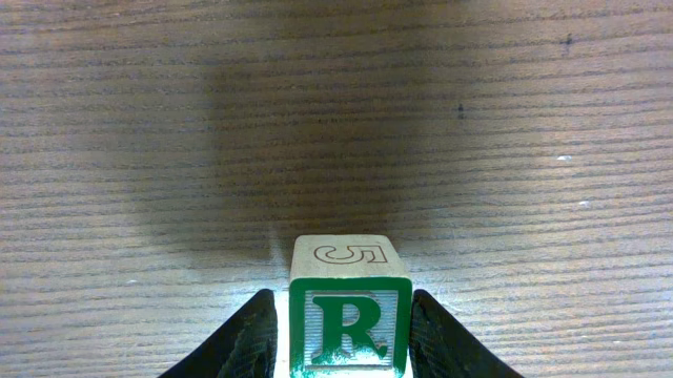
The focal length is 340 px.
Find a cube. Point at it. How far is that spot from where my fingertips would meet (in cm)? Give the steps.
Where the fingertips would meet: pixel (335, 310), depth ≈ 9.5 cm
Cube: pixel (349, 274), depth ≈ 8.2 cm
Forward = object depth - fingertip depth = 8.2 - 9.5 = -1.3 cm
Right of the fingertips ≈ 0.3 cm
Down from the fingertips ≈ -1.3 cm
Total distance = √(forward² + right² + down²) = √((-1.3)² + 0.3² + (-1.3)²) = 1.9 cm
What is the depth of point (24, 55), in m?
0.09
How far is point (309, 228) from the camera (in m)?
0.11
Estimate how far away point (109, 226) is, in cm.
10.5
